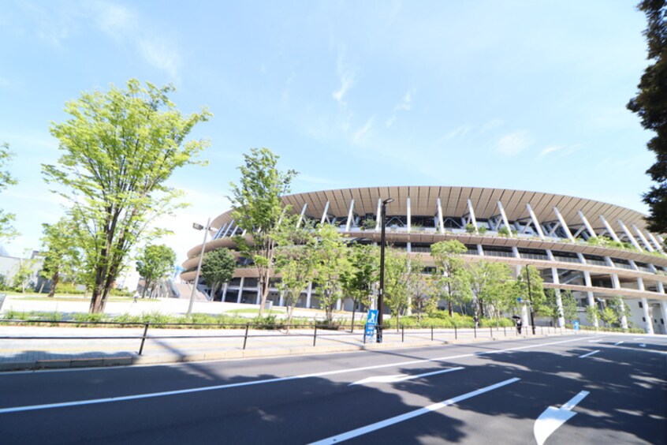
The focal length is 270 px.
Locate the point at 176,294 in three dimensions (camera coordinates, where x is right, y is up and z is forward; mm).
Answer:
(-37364, -17223, 64188)

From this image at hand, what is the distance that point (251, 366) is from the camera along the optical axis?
305 inches

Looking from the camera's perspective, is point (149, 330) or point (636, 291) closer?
point (149, 330)

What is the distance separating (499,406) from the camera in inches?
213

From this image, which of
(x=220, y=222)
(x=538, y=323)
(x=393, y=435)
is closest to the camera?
(x=393, y=435)

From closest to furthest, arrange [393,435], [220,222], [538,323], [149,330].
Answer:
1. [393,435]
2. [149,330]
3. [538,323]
4. [220,222]

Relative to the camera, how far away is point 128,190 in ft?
45.1

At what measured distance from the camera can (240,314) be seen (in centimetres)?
2494

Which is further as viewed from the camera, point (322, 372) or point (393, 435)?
point (322, 372)

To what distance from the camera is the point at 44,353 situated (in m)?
7.07

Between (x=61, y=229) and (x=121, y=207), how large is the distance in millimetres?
3798

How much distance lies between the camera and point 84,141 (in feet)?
40.1

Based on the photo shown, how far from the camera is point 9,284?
36531 millimetres

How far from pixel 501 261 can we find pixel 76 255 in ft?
162

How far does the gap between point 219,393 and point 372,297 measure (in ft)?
47.9

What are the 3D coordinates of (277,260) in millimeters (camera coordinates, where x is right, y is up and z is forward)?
(-3659, -2482, 17453)

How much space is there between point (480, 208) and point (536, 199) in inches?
365

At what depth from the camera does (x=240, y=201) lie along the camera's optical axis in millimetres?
18875

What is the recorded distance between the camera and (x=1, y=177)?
15.4 m

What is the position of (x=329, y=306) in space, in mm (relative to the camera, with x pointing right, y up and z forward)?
(-318, -6158, 19719)

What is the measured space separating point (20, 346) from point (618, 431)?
14065 mm

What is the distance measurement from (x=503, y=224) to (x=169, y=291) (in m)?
78.5

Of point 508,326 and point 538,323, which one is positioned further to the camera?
point 538,323
